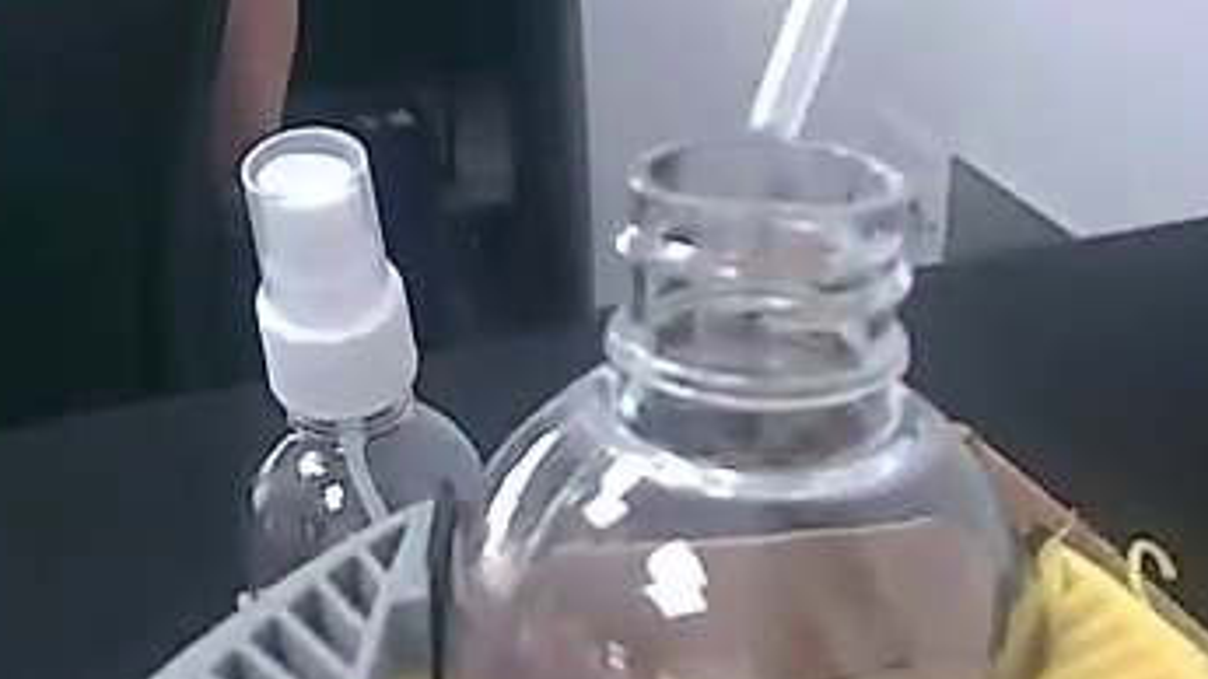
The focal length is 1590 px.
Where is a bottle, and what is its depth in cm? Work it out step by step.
Location: (744, 607)
Edges: (446, 626), (1048, 626)
Span in pixels = 1048 − 446 = 602 px
Real span ≈ 4.1 cm
Distance from the camera = focal length × real span ÷ span in pixels = 1590 × 4.1 ÷ 602 = 10.8 cm
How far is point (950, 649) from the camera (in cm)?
10.2
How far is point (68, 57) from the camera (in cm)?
63.3
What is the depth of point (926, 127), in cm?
139.7
